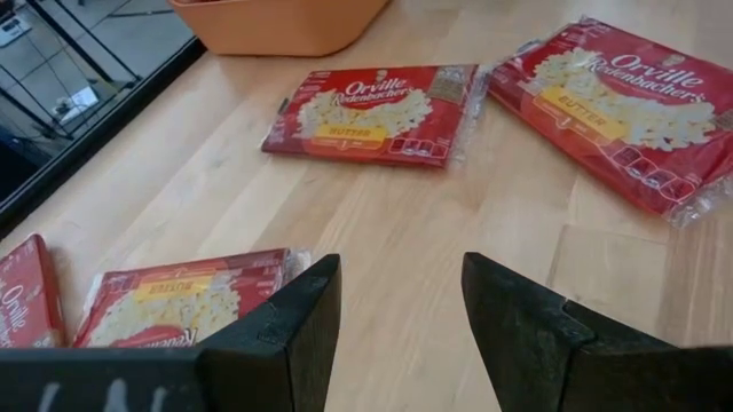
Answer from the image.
[request] Distance of point x=69, y=40 from the lens (centimetres)?
[reply] About 251.6 cm.
[request] Distance of point x=474, y=149 from the lens (centimetres)?
[reply] About 25.9 cm.
[request] Distance of point x=522, y=61 from the lens (centimetres)?
[reply] About 27.6 cm.
[request] Distance of point x=431, y=95 from the lens (centimetres)?
[reply] About 28.0 cm.
[request] Distance of point x=212, y=124 from the lens (centimetres)?
[reply] About 39.1 cm.
